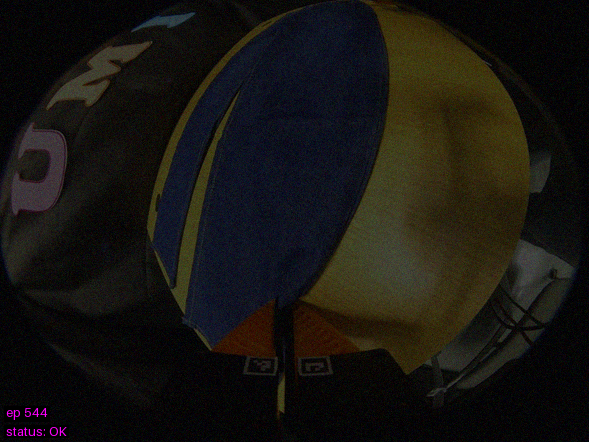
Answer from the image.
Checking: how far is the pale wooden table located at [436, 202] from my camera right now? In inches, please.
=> 3.4
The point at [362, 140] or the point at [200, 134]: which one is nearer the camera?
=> point at [362, 140]
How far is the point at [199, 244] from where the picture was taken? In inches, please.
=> 9.6
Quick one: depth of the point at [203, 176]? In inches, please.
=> 10.7
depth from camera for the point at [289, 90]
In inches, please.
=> 6.4
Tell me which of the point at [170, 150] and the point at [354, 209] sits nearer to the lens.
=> point at [354, 209]
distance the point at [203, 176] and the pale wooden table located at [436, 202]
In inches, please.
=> 11.6
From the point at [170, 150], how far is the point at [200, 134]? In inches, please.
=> 10.2
